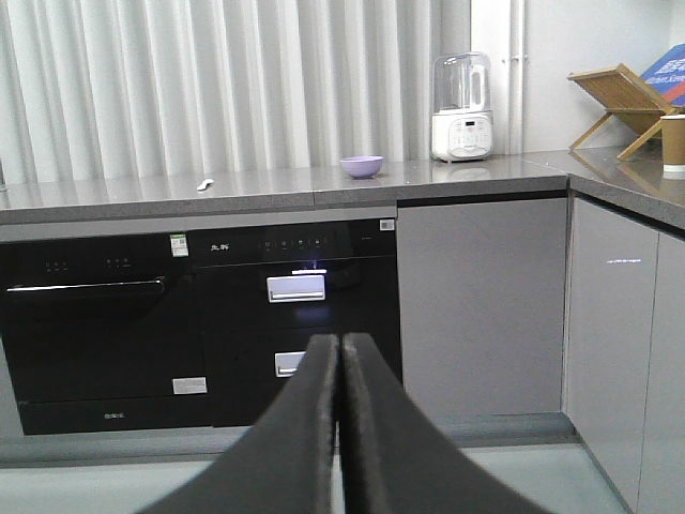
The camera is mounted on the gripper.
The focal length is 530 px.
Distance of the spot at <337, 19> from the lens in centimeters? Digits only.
193
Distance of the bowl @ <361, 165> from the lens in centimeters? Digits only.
156
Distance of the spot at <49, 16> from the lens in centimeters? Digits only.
193
